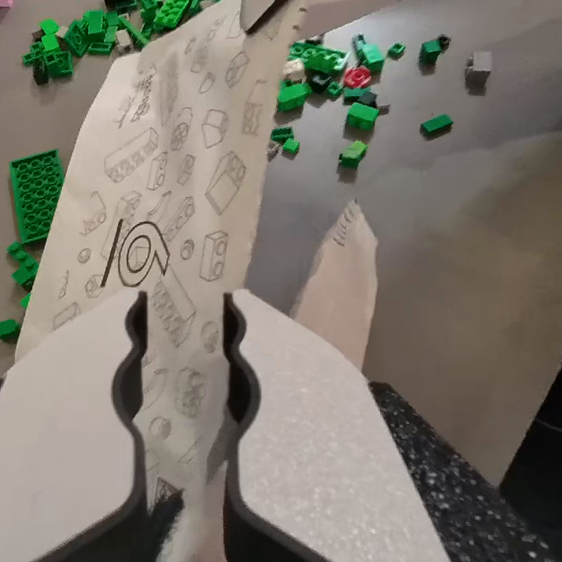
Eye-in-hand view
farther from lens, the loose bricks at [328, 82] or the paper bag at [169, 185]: loose bricks
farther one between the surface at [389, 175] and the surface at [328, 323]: surface at [389, 175]
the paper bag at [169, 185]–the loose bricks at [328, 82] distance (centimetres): 20.4
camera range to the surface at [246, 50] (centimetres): 17.0
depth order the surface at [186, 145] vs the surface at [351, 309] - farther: surface at [351, 309]
